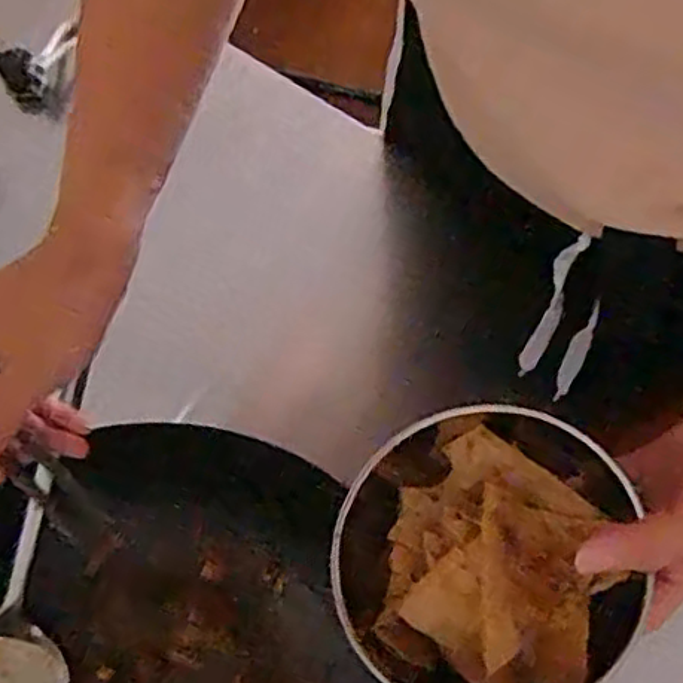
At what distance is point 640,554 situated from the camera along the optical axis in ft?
1.072

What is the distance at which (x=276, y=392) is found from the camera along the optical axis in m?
0.821

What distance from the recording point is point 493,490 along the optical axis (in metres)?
0.372

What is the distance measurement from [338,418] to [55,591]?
39.0 centimetres

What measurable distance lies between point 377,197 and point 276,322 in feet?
0.514

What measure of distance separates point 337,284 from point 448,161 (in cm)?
25.4

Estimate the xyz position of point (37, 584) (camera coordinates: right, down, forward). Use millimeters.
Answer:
(-175, 142, 471)

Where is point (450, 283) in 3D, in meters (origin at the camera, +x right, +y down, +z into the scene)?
(0.079, -0.038, 0.617)

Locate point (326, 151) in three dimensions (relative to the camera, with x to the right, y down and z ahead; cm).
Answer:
(-1.3, -17.5, 83.4)

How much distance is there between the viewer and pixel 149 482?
48.6 centimetres

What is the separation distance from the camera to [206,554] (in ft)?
1.612

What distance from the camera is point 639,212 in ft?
1.099

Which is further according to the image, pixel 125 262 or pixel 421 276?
pixel 421 276

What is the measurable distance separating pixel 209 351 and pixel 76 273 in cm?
45.0

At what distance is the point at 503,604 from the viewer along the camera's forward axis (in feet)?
1.145

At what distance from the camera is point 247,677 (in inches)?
18.90

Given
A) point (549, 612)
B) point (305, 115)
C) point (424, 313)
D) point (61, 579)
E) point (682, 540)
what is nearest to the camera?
point (682, 540)

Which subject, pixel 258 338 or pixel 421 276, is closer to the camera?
pixel 421 276

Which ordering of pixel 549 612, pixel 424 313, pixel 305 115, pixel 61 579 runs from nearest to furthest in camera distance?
pixel 549 612, pixel 61 579, pixel 424 313, pixel 305 115

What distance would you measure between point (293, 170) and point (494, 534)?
54.2 cm

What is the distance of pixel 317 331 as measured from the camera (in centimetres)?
83.6

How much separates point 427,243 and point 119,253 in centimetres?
29.6

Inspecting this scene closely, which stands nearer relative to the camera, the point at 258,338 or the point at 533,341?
the point at 533,341
